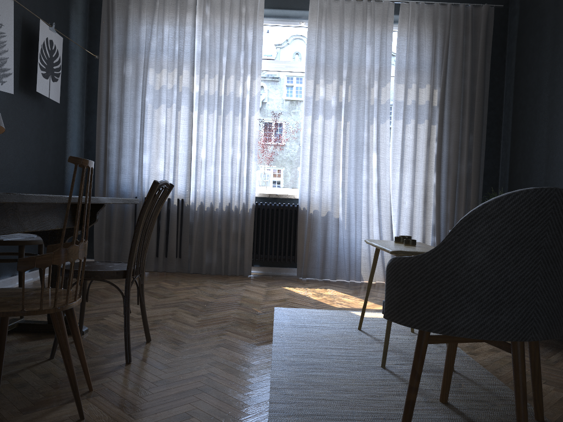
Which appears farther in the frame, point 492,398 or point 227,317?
point 227,317

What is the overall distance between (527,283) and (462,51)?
396cm

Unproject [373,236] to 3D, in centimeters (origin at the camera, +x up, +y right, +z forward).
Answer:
(-17, 91, 480)

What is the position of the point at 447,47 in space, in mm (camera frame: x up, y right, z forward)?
(1679, 1624, 4776)

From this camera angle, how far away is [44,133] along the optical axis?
4177 millimetres

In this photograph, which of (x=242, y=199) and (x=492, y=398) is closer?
(x=492, y=398)

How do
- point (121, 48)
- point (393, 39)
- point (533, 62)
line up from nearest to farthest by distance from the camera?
point (533, 62) < point (121, 48) < point (393, 39)

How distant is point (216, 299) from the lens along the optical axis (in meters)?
3.62

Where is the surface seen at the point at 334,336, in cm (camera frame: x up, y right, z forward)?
(-66, 29, 273)

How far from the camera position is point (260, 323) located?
9.73 feet

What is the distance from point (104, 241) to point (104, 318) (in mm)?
2101

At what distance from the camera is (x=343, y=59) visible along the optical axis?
4821 millimetres

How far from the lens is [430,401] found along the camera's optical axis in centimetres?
185

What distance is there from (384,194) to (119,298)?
2.65 metres

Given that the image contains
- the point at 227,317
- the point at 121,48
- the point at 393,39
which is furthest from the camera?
the point at 393,39

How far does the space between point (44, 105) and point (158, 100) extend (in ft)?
3.45

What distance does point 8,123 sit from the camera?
3.63 meters

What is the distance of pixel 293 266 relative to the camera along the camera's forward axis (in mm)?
5052

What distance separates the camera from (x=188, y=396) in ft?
5.91

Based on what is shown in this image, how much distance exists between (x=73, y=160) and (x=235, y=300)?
7.38 feet

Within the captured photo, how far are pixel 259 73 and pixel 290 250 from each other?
1788 millimetres

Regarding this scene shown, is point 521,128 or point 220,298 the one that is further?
point 521,128

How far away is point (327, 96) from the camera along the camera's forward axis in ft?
15.7
